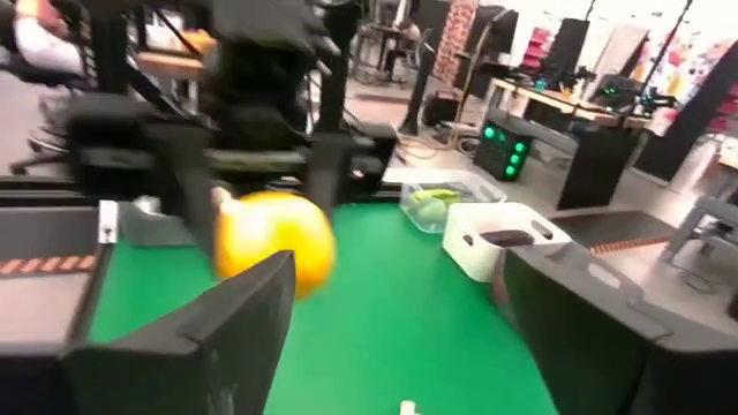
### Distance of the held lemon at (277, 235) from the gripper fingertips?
around 6.1 cm

